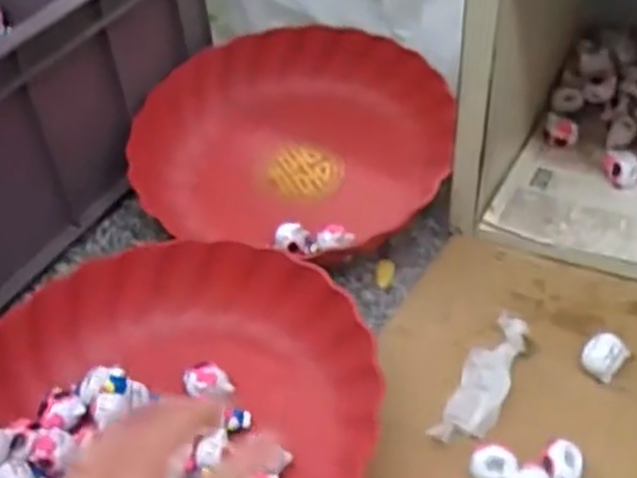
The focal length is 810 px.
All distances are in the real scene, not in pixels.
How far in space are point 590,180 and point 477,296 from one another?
0.478ft

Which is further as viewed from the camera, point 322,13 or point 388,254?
point 322,13

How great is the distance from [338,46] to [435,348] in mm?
293

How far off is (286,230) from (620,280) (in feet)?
0.745

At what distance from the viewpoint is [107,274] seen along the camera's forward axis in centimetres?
52.7

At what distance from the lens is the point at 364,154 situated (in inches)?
25.07

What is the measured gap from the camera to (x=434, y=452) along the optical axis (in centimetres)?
45.1

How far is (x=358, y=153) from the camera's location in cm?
63.9

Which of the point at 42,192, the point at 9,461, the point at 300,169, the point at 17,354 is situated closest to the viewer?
the point at 9,461

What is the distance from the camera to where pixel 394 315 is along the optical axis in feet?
1.739

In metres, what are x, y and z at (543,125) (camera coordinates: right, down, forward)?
(0.180, -0.090, 0.645)

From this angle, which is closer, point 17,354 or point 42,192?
point 17,354

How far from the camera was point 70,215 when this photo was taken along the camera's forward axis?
610mm

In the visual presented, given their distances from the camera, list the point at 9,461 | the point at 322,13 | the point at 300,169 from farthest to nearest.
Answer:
1. the point at 322,13
2. the point at 300,169
3. the point at 9,461

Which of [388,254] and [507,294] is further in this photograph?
[388,254]

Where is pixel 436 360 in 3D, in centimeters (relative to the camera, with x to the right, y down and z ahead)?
(7.2, 7.4, 49.4)

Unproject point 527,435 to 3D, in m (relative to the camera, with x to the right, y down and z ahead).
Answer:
(0.118, 0.110, 0.455)

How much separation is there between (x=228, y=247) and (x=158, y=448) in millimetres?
235

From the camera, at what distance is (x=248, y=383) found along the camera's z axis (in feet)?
1.641

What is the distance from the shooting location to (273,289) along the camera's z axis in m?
0.516

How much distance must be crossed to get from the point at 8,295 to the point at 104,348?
95 mm

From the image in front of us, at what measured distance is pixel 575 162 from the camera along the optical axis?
0.622 metres

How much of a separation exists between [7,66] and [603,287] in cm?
40.8
